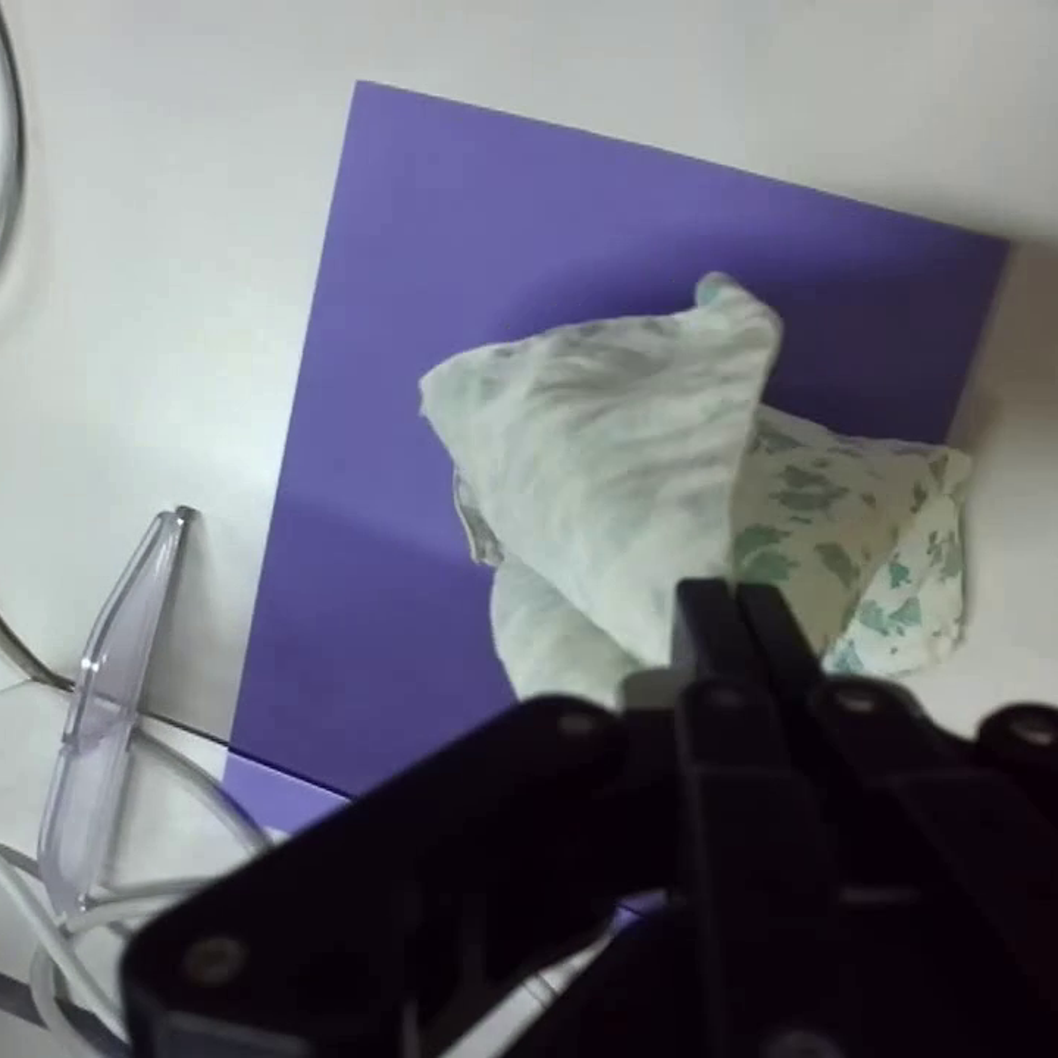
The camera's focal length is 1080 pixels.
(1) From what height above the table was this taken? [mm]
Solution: 433mm
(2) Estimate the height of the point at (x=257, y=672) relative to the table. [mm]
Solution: 0mm
